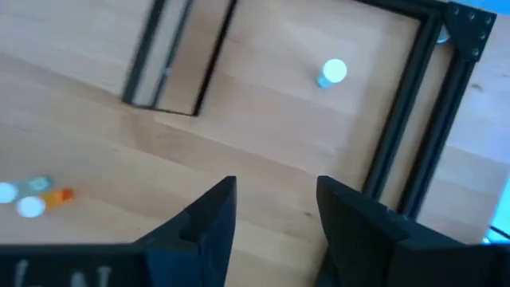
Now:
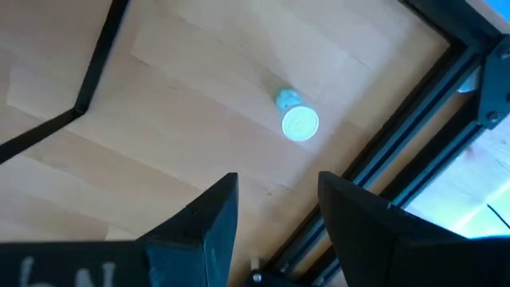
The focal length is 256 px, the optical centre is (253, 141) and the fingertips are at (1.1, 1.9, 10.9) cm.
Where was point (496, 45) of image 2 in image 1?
[446, 8]
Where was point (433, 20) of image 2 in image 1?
[401, 9]
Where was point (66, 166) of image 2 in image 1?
[181, 158]
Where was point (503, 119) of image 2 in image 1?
[483, 50]
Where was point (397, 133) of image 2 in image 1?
[408, 85]
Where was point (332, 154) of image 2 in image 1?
[370, 112]
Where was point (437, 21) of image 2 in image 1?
[403, 9]
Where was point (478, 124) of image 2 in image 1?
[467, 61]
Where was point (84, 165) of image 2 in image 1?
[196, 157]
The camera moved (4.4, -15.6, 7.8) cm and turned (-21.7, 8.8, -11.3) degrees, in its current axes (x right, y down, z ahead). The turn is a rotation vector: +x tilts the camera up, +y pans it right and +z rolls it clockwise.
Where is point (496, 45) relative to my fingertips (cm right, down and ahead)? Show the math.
Same point in image 1: (446, 8)
Lens distortion: small
With the camera's turn undone = (446, 8) rotated by (21.7, -8.8, 11.3) degrees = (467, -73)
Parallax in y = -73 - 45 = -118 px
Pixels from centre = -73 - 141 = -214 px
Depth = (focal length * move down - pixels from centre * move ahead) / parallax = (256 * (-15.6) - (-214) * 7.8) / (-118) = (-3993.6 - (-1669.2)) / (-118) = -2324.4 / (-118) = 19.7 cm
Right of the camera ≈ 19.0 cm
Down from the camera ≈ -7.5 cm
From the fingertips = (right, down, depth) - fingertips = (19.0, -7.5, 19.7) - (1.1, 1.9, 10.9) = (17.9, -9.4, 8.8) cm
Would the fingertips close on that exact spot? no
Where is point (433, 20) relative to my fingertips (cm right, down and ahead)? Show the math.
Same point in image 1: (401, 9)
Lens distortion: small
With the camera's turn undone = (401, 9) rotated by (21.7, -8.8, 11.3) degrees = (423, -88)
Parallax in y = -88 - 20 = -108 px
Pixels from centre = -88 - 141 = -229 px
Depth = (focal length * move down - pixels from centre * move ahead) / parallax = (256 * (-15.6) - (-229) * 7.8) / (-108) = (-3993.6 - (-1786.2)) / (-108) = -2207.4 / (-108) = 20.4 cm
Right of the camera ≈ 14.6 cm
Down from the camera ≈ -9.8 cm
From the fingertips = (right, down, depth) - fingertips = (14.6, -9.8, 20.4) - (1.1, 1.9, 10.9) = (13.5, -11.7, 9.5) cm
Would the fingertips close on that exact spot? no
